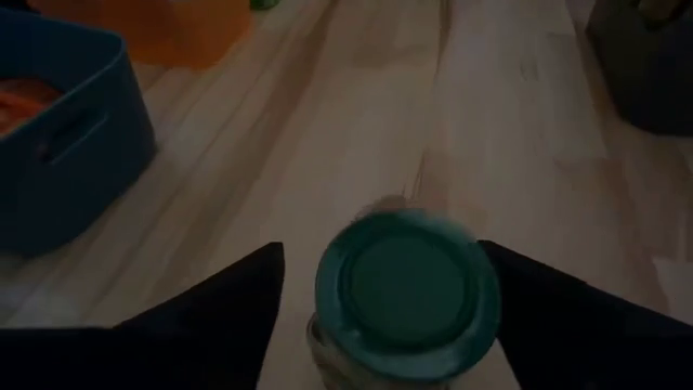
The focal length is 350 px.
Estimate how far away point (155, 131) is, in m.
0.29
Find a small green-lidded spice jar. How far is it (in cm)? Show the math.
Location: (403, 328)
Endpoints: (316, 299), (499, 299)
Size in the image = 499 - 316 = 183 px
Physical size ~ 4.6 cm
Depth = focal length * physical size / size in the image = 350 * 4.6 / 183 = 8.8 cm
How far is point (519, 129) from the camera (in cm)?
28.3
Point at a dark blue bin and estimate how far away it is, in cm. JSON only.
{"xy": [78, 153], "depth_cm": 20.2}
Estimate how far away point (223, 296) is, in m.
0.07
